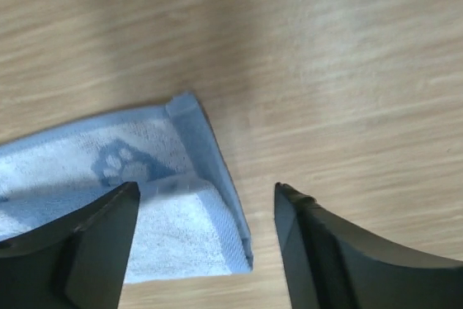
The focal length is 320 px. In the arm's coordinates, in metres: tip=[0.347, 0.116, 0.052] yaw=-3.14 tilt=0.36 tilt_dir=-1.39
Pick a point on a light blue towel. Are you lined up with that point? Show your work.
Light blue towel: pixel (4, 191)
Going straight down, the gripper lands at: (209, 151)
Error right in the picture ≈ -0.132 m
Error up in the picture ≈ -0.038 m
Picture right, in the arm's axes = (cos(yaw), sin(yaw)) = (cos(-3.14), sin(-3.14)) = (-1.000, -0.002)
Picture up, in the arm's axes = (-sin(yaw), cos(yaw)) = (0.002, -1.000)
Move = error right × picture right + error up × picture up = -0.132 × (-1.000, -0.002) + (-0.038) × (0.002, -1.000) = (0.132, 0.038) m
New position = tip + move = (0.347, 0.116) + (0.132, 0.038) = (0.479, 0.154) m
Distance to move = √(0.132² + 0.038²) = 0.137 m
Lined up (within 0.02 m)? 0.137 ≥ 0.02, so no
